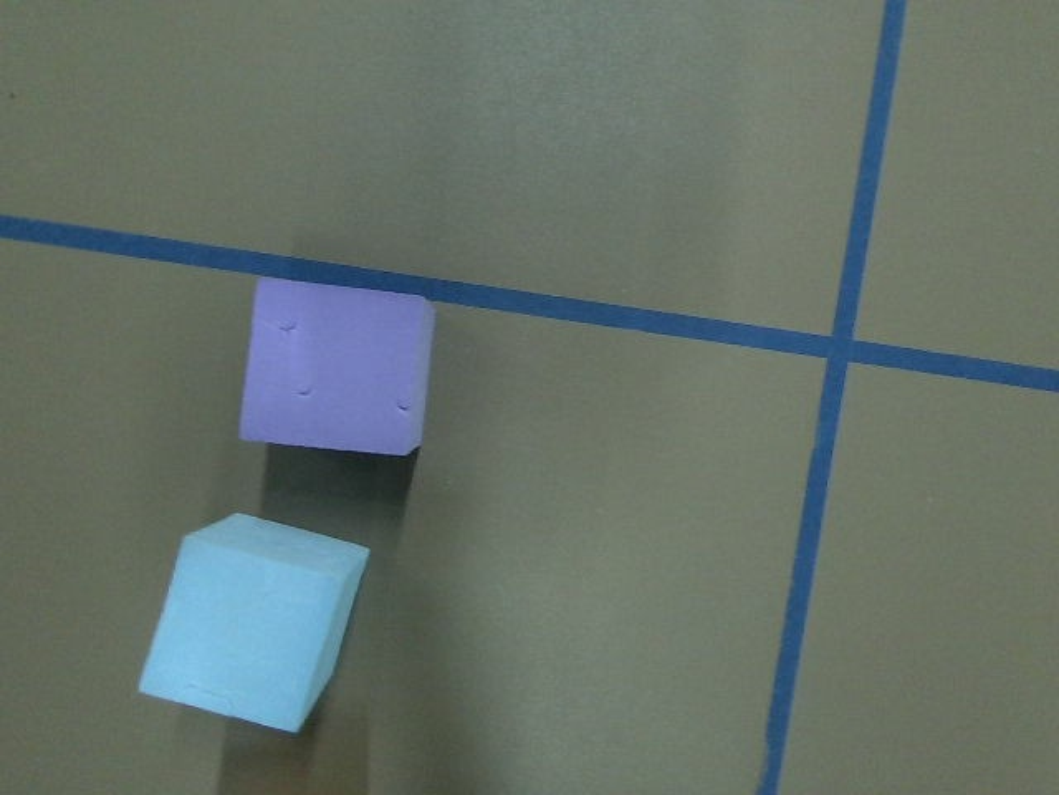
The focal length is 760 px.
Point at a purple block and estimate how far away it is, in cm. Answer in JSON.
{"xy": [340, 355], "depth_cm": 28.0}
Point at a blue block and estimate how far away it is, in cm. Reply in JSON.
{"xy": [258, 603], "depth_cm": 27.4}
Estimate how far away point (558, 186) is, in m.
0.343
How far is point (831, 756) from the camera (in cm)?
35.1
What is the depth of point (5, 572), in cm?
33.3
